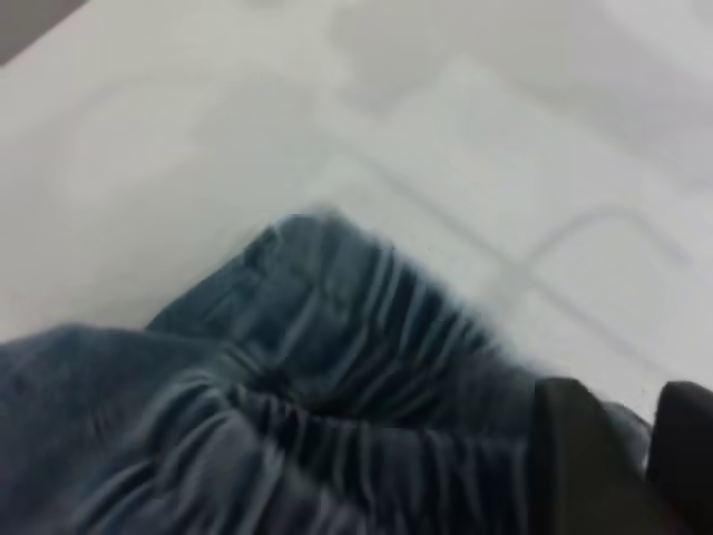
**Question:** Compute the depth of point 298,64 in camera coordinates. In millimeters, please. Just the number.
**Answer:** 340

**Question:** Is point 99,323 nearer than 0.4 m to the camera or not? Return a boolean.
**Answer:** true

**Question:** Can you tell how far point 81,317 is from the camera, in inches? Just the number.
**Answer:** 11.0

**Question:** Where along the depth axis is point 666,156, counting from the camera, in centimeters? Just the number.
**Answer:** 35.4

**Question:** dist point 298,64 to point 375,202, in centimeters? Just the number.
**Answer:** 8.3

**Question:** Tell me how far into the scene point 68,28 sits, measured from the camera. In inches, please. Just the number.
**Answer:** 12.9

